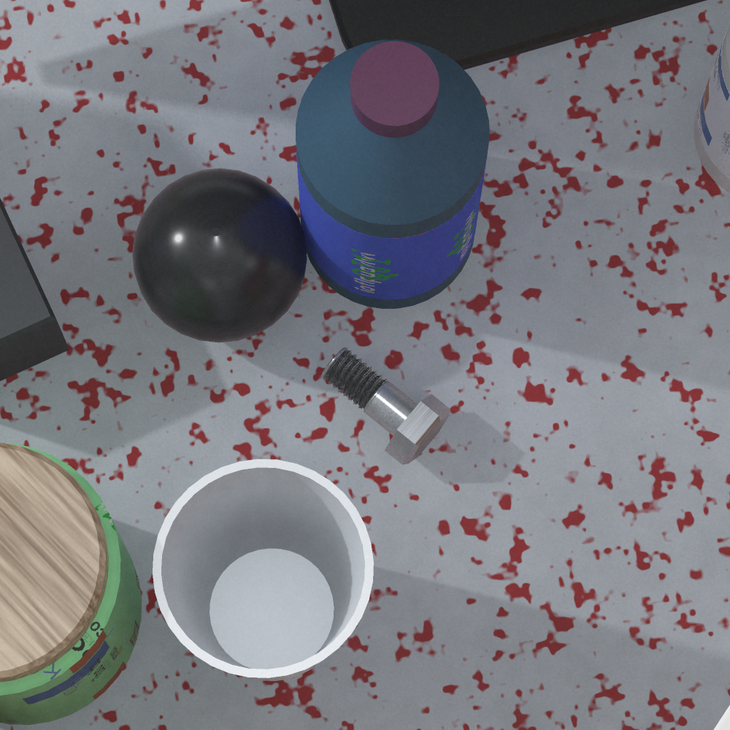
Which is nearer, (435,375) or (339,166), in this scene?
(339,166)

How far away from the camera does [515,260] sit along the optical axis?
43.14 inches

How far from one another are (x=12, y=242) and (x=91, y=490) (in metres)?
0.123

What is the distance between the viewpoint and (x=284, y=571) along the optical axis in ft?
3.488

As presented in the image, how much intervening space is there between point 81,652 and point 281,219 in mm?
189

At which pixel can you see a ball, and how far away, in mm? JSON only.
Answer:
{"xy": [220, 255], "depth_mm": 1027}

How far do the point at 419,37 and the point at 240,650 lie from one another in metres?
0.254

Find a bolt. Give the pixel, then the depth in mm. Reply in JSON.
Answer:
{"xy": [387, 406], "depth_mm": 1061}

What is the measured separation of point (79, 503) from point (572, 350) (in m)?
0.234

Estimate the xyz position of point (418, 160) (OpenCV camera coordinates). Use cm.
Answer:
(1.9, -7.0, 95.6)

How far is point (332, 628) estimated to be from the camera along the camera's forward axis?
104.7cm

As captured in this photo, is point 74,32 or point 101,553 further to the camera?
point 74,32

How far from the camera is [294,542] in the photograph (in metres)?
1.050

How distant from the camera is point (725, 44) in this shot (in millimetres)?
1015

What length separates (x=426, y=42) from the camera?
1106 mm

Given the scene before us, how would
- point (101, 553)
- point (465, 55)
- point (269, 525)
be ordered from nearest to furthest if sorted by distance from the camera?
1. point (101, 553)
2. point (269, 525)
3. point (465, 55)

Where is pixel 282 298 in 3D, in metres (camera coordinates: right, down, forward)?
(-0.031, -0.025, 1.046)

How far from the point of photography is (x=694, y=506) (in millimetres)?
1073

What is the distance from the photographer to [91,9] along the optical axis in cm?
111.9
